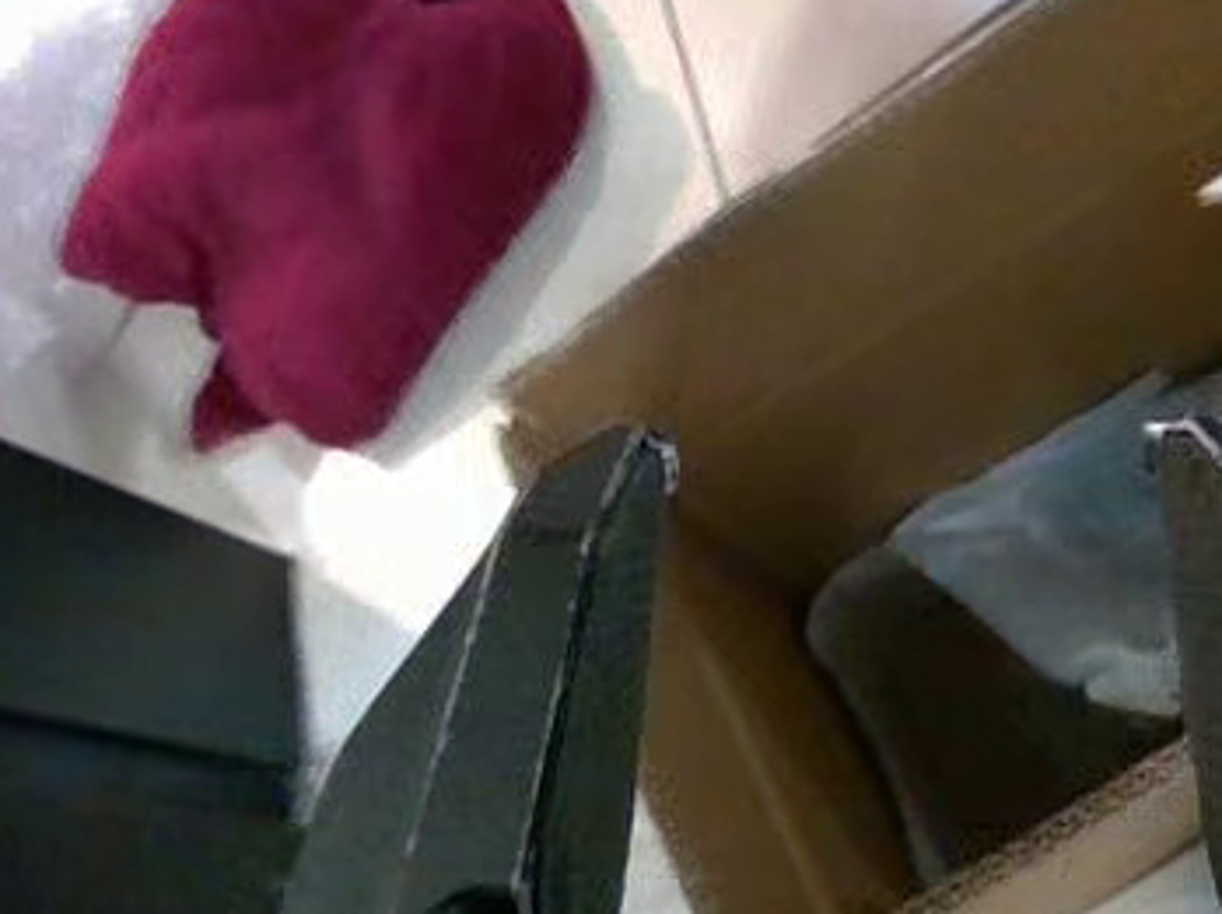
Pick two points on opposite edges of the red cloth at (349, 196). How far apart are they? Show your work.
True size ~ 23.7 cm
Opposite edges: (140, 50), (476, 284)
Apparent size = sqrt((476 - 140)**2 + (284 - 50)**2) = 409 px
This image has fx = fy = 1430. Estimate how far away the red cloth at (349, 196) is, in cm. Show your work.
Distance from the camera = focal length * true size / apparent size = 1430 * 23.7 / 409 = 82.9 cm
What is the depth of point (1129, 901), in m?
0.663
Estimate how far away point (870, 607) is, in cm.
60.6
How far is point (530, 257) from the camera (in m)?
0.939
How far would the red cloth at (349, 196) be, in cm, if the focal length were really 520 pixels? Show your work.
Distance from the camera = focal length * true size / apparent size = 520 * 23.7 / 409 = 30.1 cm
